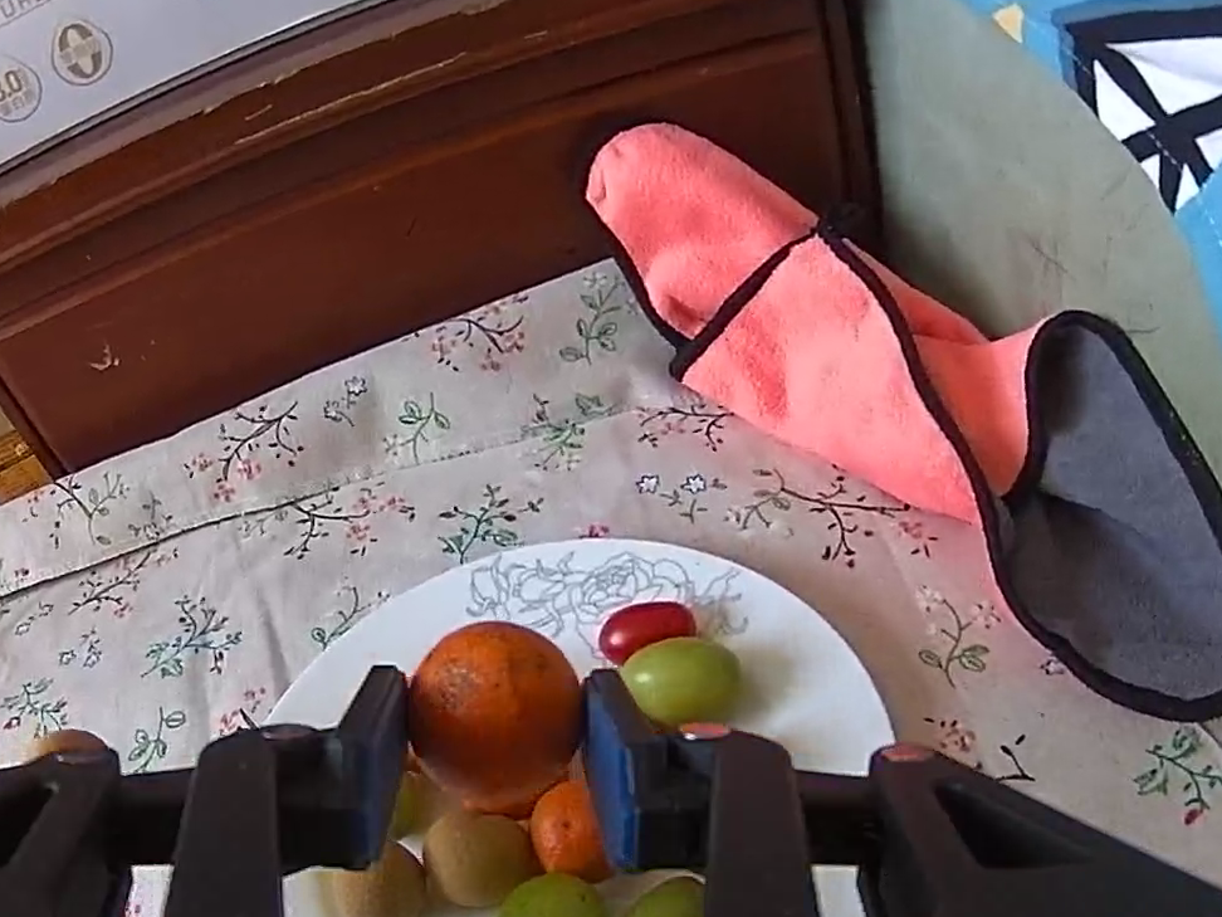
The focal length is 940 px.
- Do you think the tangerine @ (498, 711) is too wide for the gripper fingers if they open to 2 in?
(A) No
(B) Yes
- A
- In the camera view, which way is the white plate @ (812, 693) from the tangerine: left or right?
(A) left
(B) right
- B
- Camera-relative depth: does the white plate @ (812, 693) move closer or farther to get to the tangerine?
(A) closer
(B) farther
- A
